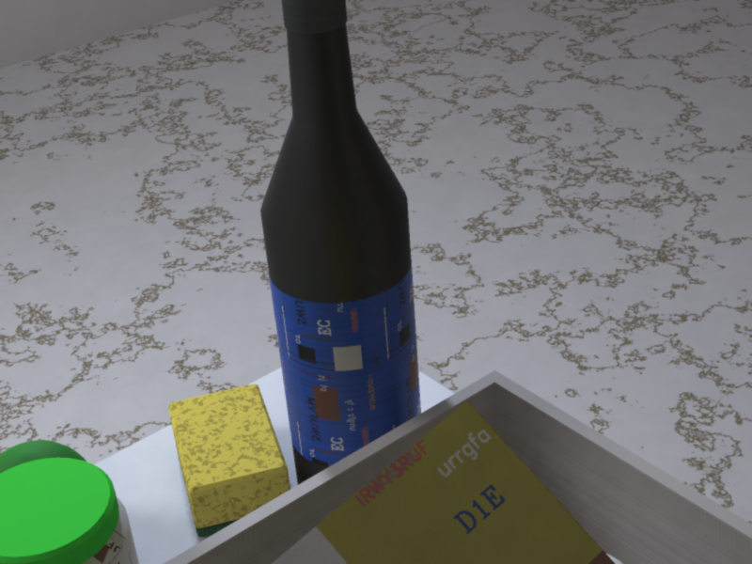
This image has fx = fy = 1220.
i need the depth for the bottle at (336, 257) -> approximately 23.7 inches
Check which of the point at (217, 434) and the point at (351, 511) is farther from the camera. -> the point at (217, 434)
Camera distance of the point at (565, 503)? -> approximately 26.3 inches
